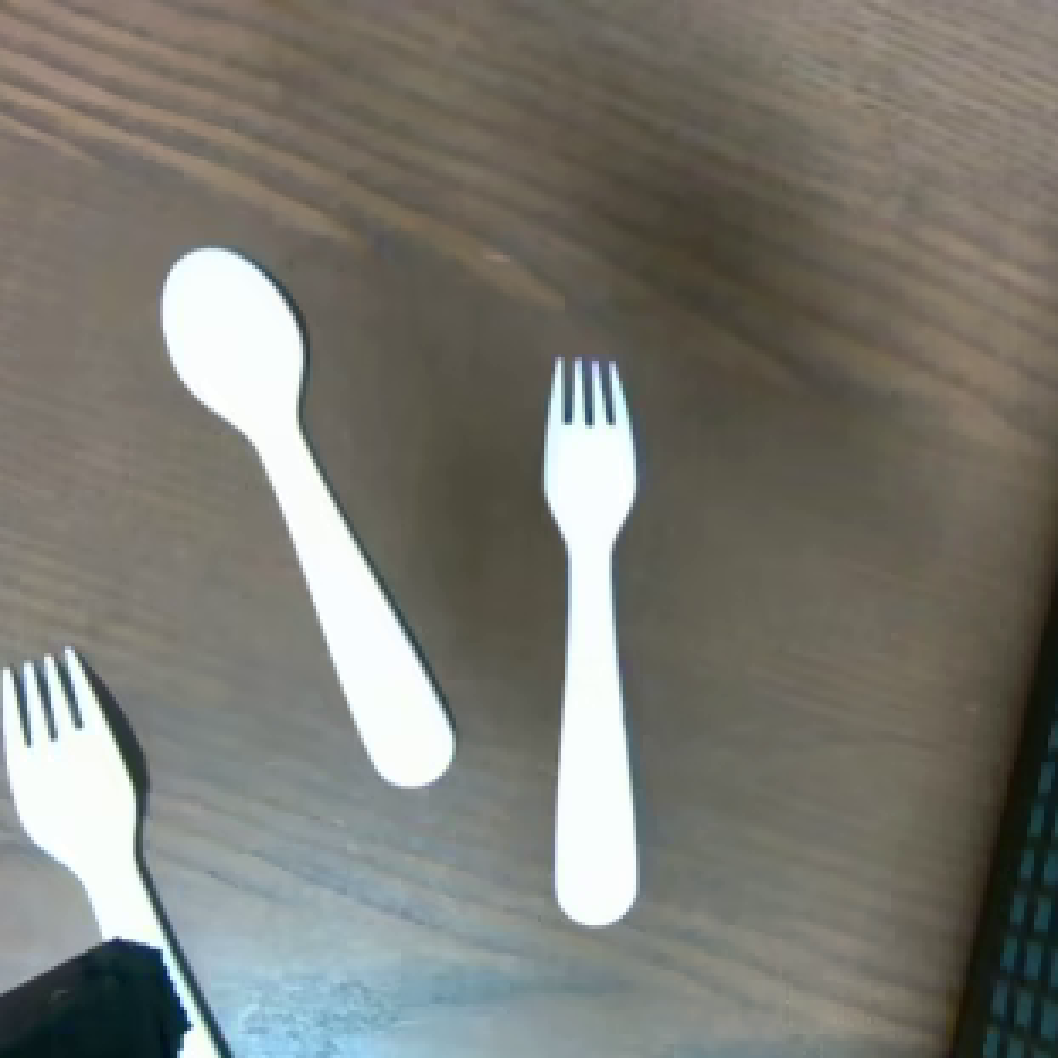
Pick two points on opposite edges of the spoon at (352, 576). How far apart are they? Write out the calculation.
True size ≈ 16.0 cm
Edge pixels: (190, 252), (447, 766)
Size in pixels = √((447 − 190)² + (766 − 252)²) = 575 px
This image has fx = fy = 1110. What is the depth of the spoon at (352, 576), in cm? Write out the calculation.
Depth = focal length × true size ÷ size in pixels = 1110 × 16.0 ÷ 575 = 30.9 cm
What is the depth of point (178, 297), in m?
0.304
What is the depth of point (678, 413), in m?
0.327
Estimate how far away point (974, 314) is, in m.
0.350
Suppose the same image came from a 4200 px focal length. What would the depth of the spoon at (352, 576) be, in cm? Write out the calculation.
Depth = focal length × true size ÷ size in pixels = 4200 × 16.0 ÷ 575 = 116.9 cm
